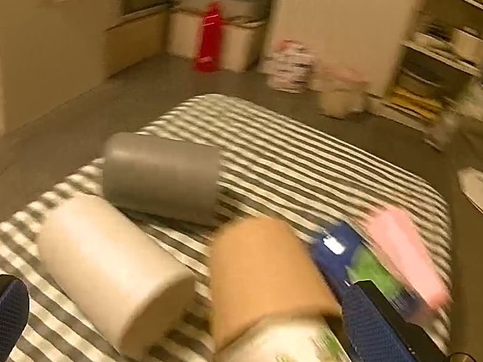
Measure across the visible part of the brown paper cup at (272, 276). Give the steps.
Physical span ≈ 6.7 cm
Edges: (210, 293), (314, 265)
Apparent span = sqrt((314 - 210)^2 + (293 - 265)^2) = 108 px
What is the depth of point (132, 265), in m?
0.21
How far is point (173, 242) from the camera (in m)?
0.32
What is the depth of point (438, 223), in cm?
38.9
